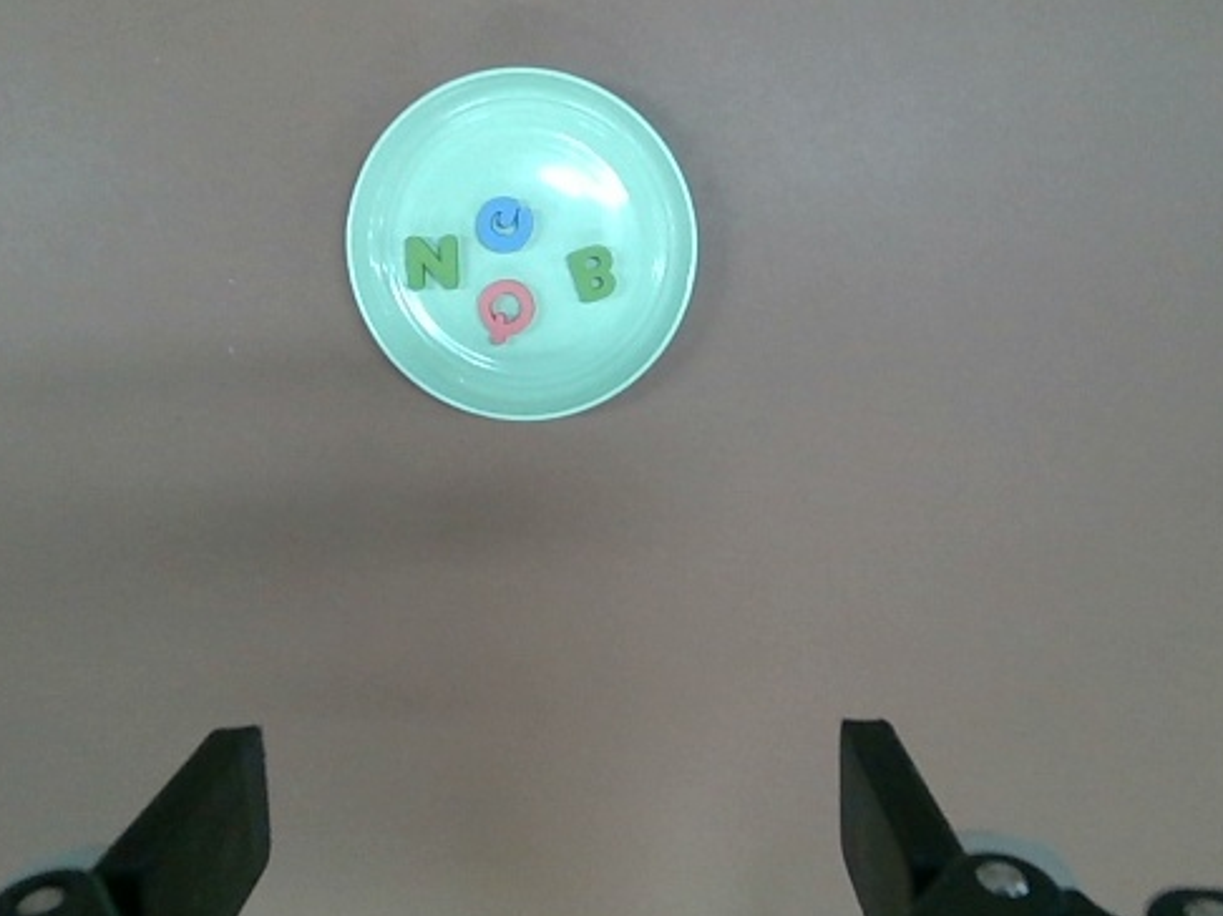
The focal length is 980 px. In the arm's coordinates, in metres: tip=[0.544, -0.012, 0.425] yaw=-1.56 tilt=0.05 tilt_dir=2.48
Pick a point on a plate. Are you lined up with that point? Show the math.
Plate: pixel (519, 232)
Going straight down, the gripper lands at: (611, 383)
Gap right in the picture ≈ -0.052 m
Gap up in the picture ≈ 0.088 m
Picture right, in the arm's axes = (cos(yaw), sin(yaw)) = (cos(-1.56), sin(-1.56)) = (0.011, -1.000)
Picture up, in the arm's axes = (-sin(yaw), cos(yaw)) = (1.000, 0.011)
Move = gap right × picture right + gap up × picture up = -0.052 × (0.011, -1.000) + 0.088 × (1.000, 0.011) = (0.087, 0.053) m
Target = tip + move = (0.544, -0.012) + (0.087, 0.053) = (0.631, 0.041) m
Distance to move = √(0.087² + 0.053²) = 0.102 m
Lined up (within 0.02 m)? 0.102 ≥ 0.02, so no
